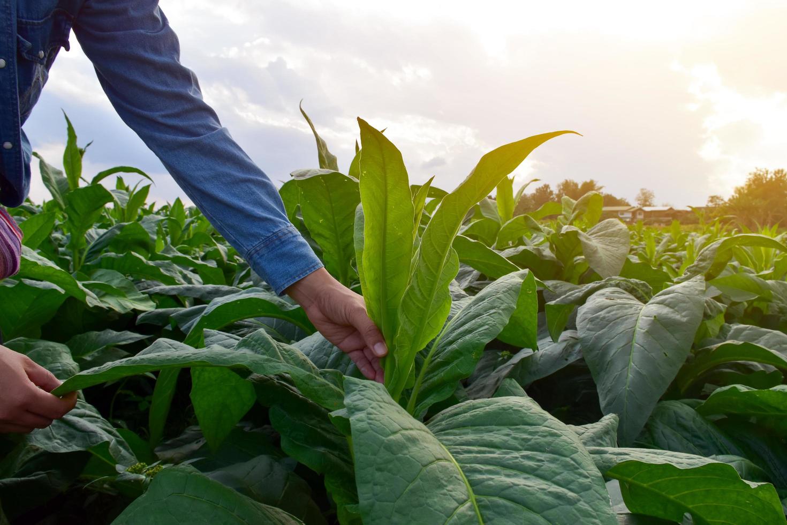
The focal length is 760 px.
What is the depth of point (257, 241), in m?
1.310
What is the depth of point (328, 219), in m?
1.274
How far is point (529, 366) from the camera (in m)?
1.280
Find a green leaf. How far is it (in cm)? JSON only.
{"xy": [218, 355], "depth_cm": 89.1}
